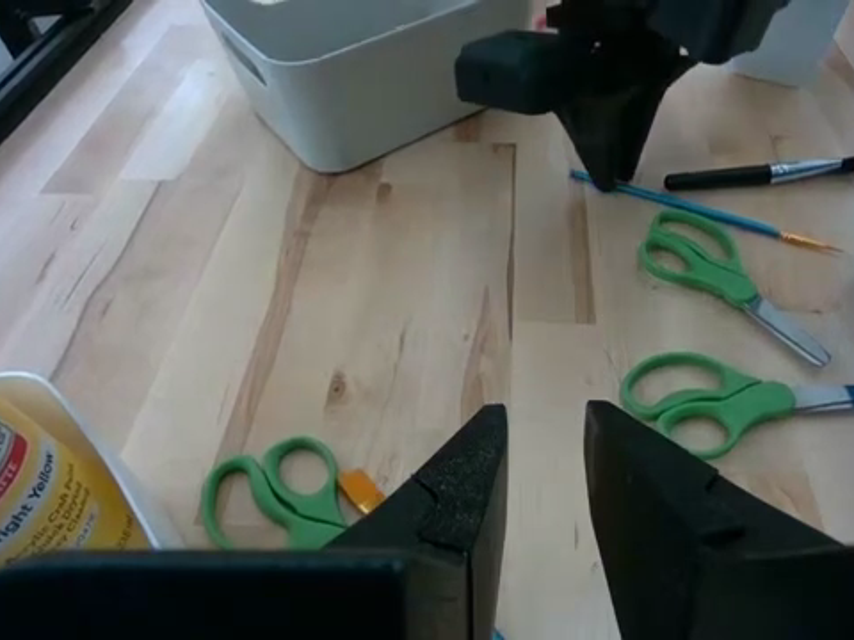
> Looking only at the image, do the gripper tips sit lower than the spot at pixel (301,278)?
Yes.
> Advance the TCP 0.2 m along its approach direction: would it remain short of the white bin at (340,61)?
yes
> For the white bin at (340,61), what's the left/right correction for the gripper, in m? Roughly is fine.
0.10 m to the left, approximately.
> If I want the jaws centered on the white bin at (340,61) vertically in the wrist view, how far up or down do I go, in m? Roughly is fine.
Approximately 0.08 m up.
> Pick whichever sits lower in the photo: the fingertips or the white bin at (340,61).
In the photo, the fingertips appear lower than the white bin at (340,61).
